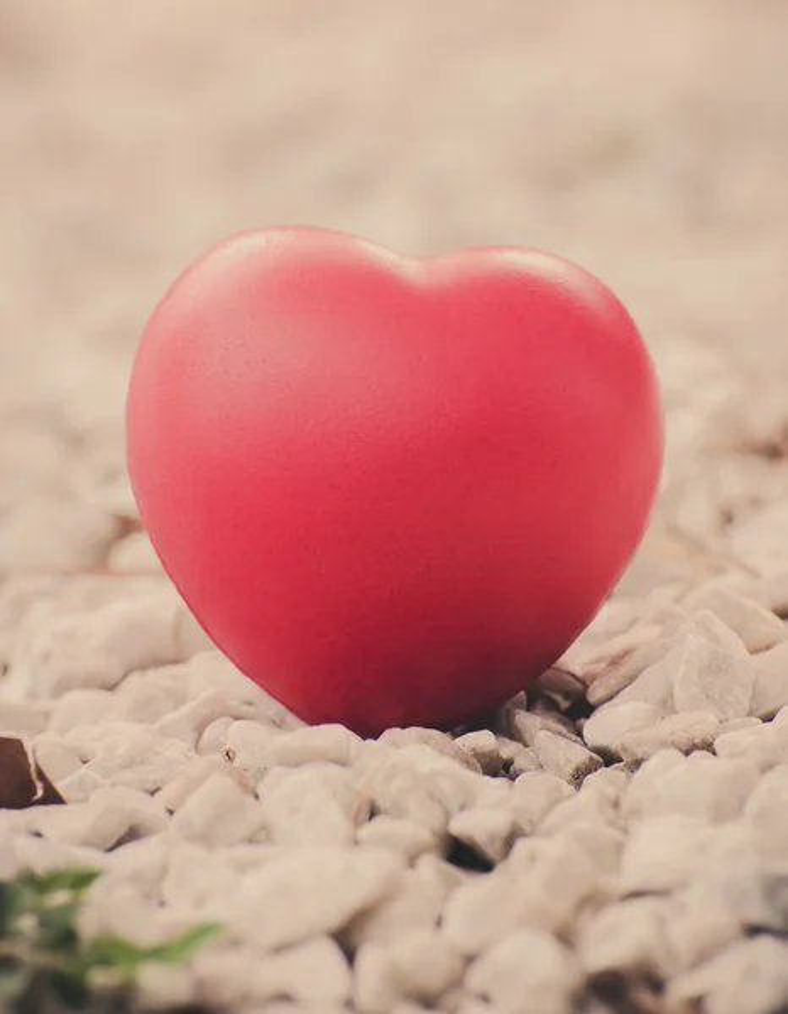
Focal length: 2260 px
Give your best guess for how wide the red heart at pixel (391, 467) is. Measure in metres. 0.073 metres
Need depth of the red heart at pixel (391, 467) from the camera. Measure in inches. 12.0 inches
